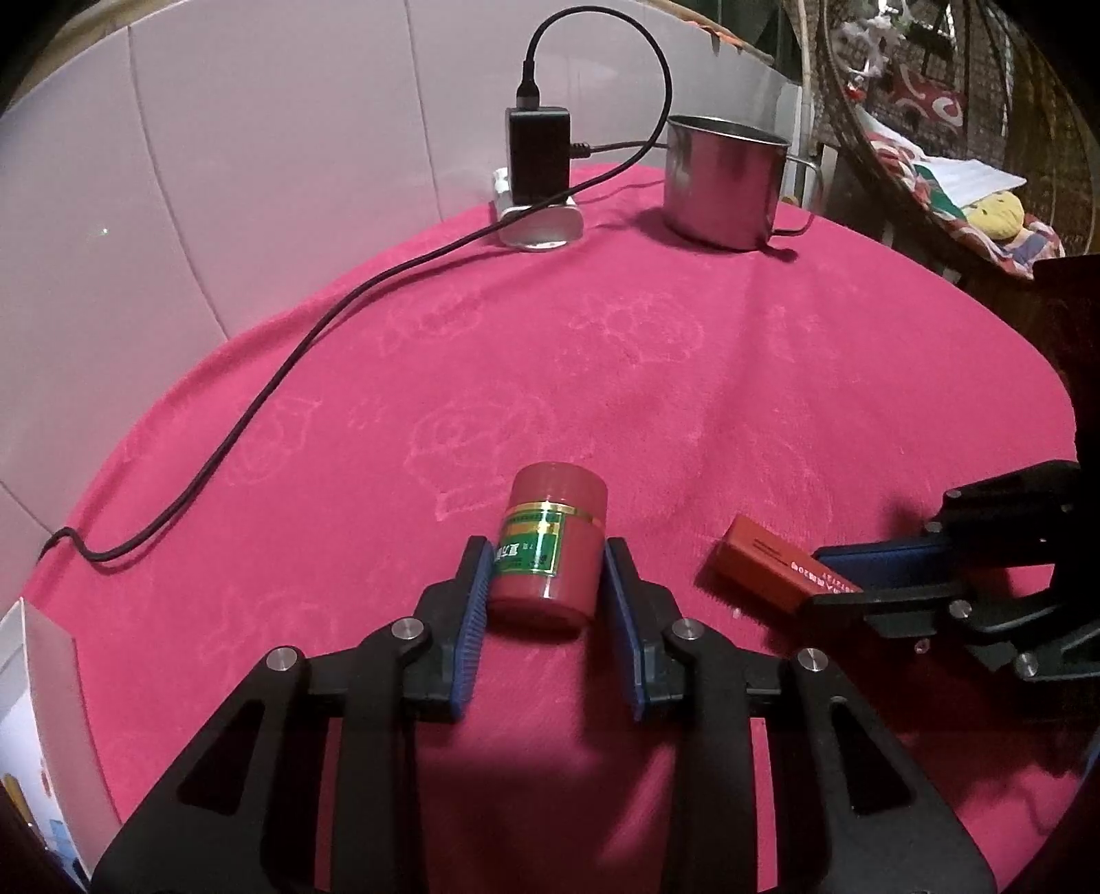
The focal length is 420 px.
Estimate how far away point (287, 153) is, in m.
0.178
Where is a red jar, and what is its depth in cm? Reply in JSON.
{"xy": [551, 551], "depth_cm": 9.9}
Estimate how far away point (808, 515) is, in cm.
13.0
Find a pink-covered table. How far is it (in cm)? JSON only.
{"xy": [618, 386], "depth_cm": 17.3}
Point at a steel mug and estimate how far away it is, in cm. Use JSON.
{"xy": [724, 183], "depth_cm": 21.9}
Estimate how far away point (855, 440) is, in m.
0.150
